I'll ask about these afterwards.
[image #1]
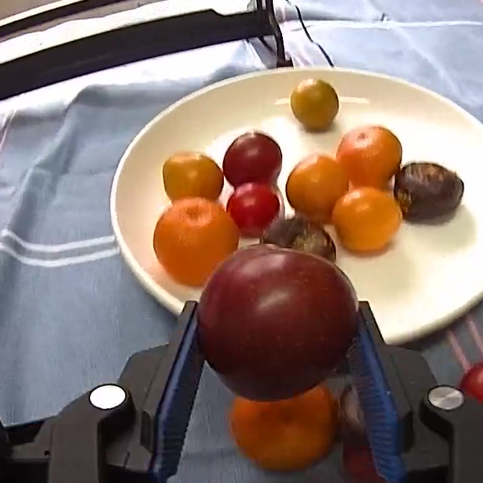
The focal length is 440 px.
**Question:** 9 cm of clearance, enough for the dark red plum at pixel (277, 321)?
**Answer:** yes

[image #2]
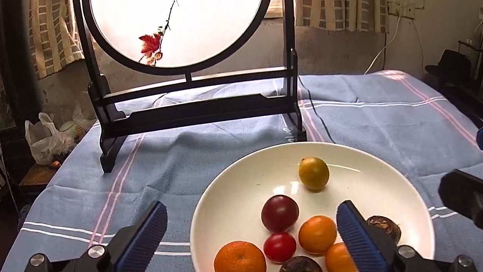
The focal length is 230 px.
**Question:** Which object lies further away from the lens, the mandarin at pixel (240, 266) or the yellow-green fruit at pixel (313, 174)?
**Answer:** yellow-green fruit

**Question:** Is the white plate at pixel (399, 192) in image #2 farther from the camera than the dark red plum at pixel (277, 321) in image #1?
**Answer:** yes

